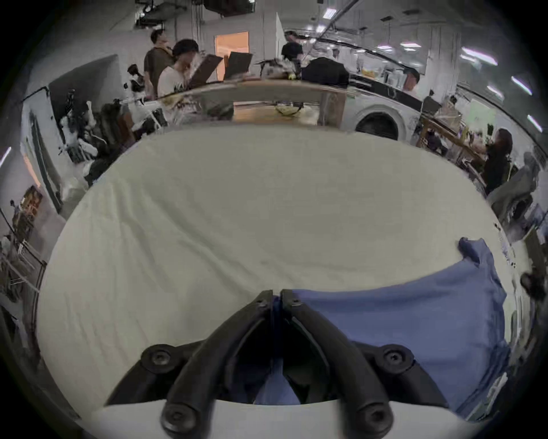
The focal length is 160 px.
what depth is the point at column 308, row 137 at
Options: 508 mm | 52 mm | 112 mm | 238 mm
508 mm
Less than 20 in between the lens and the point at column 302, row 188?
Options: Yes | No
Yes
